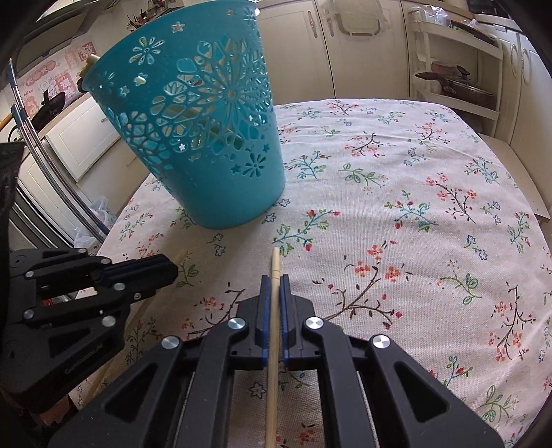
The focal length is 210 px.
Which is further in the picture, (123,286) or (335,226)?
(335,226)

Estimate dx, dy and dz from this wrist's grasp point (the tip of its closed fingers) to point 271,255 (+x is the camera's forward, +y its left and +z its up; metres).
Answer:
(0.016, 0.004, 0.019)

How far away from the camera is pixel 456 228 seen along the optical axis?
0.12 meters

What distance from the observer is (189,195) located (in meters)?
0.14

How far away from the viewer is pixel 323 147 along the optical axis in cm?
21.3

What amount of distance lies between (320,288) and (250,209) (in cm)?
8.1

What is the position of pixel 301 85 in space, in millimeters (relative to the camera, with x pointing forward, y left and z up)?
(850, -119, 704)

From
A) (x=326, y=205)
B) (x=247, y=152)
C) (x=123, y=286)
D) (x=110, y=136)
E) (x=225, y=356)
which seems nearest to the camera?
(x=225, y=356)

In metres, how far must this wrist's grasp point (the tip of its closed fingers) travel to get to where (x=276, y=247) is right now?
0.03

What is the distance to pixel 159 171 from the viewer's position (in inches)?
4.87

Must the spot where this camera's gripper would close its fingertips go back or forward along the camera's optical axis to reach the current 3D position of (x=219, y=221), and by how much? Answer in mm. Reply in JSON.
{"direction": "forward", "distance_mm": 37}

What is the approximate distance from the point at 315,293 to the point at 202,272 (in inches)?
3.36

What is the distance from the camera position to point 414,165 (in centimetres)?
16.4

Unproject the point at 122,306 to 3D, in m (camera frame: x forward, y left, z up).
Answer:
(0.082, 0.079, -0.039)

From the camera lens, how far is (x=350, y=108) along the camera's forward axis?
0.27 m

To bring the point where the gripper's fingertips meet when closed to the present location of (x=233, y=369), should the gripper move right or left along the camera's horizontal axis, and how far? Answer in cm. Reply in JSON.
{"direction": "left", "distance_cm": 1.7}

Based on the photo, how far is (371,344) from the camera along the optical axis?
0.211 ft

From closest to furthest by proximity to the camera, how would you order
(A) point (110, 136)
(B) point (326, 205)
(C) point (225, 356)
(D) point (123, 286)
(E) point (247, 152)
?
1. (C) point (225, 356)
2. (D) point (123, 286)
3. (E) point (247, 152)
4. (B) point (326, 205)
5. (A) point (110, 136)

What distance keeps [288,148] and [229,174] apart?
0.12 meters

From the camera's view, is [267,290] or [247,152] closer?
[267,290]

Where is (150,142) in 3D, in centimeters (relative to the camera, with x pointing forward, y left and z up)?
(10.1, 7.4, 5.2)

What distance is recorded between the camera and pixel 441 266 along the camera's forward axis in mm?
104

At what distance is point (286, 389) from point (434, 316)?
91 mm

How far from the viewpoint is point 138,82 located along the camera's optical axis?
6.8 centimetres

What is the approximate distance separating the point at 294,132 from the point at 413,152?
14.6 centimetres

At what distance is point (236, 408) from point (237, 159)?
151 mm
